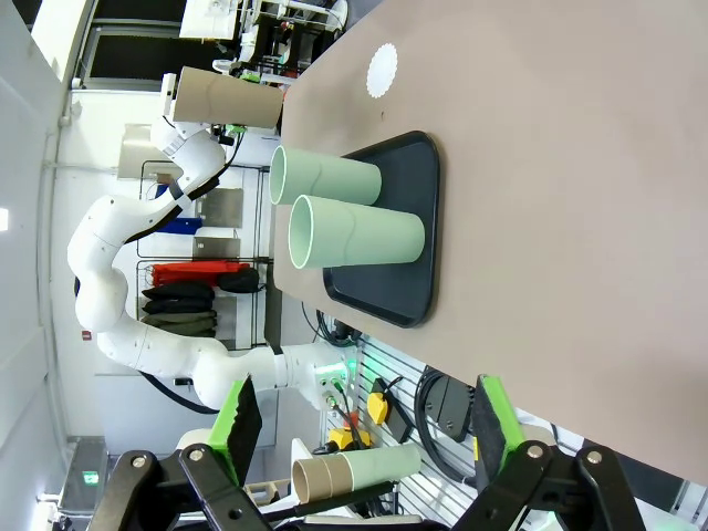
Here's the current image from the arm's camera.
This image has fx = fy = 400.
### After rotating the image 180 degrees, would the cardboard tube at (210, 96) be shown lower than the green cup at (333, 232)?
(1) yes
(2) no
(1) yes

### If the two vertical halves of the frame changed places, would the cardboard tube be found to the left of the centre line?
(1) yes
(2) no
(2) no

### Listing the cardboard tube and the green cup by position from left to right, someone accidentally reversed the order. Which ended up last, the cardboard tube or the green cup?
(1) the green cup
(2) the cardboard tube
(2) the cardboard tube

